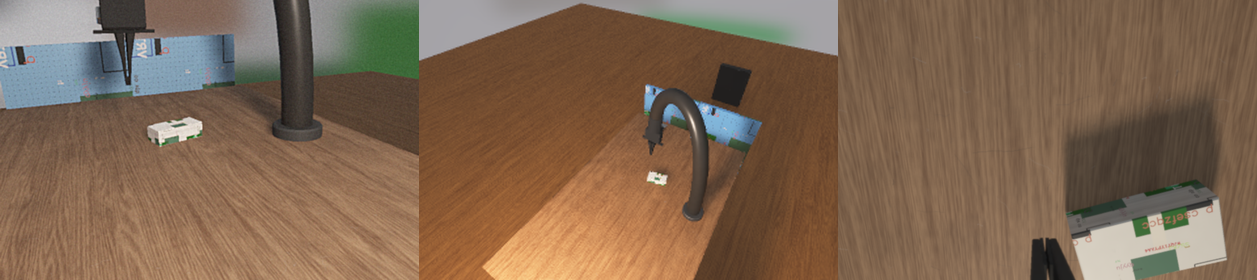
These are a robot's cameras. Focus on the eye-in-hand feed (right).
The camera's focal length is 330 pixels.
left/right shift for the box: Right 71 mm.
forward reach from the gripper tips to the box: 67 mm.
